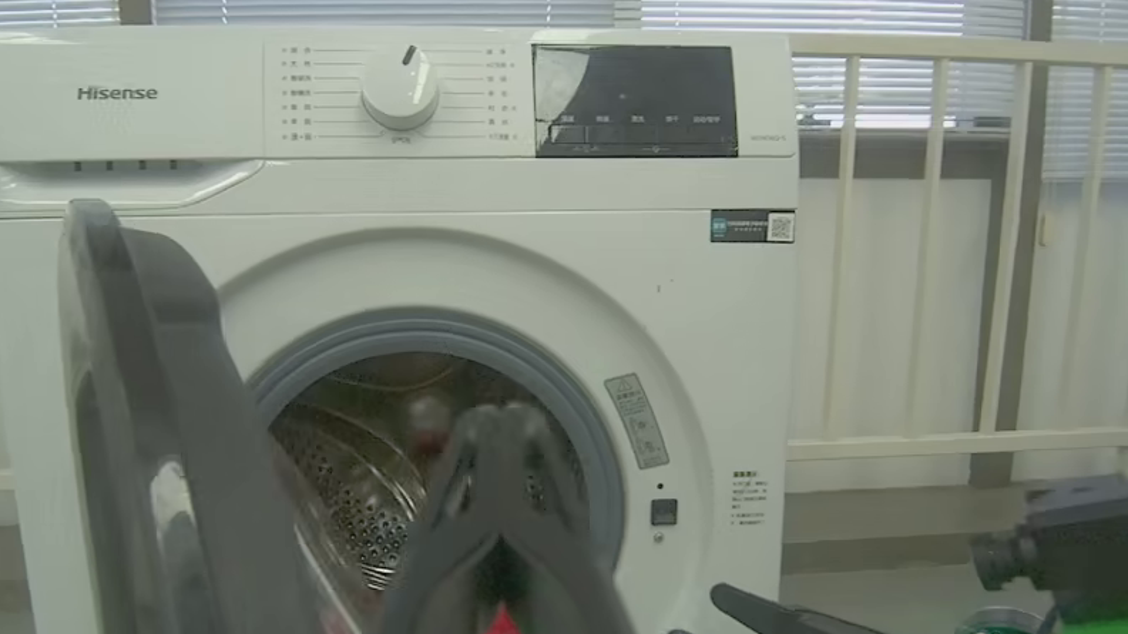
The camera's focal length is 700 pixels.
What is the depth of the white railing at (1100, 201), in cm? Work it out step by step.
Actual size ≈ 82.9 cm
Opposite edges: (1098, 447), (1102, 45)
Size in pixels = √((1102 − 1098)² + (447 − 45)²) = 402 px
Depth = focal length × actual size / size in pixels = 700 × 82.9 / 402 = 144.4 cm
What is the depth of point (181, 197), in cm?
47.4
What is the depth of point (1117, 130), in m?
1.352
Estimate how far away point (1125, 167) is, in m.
1.366
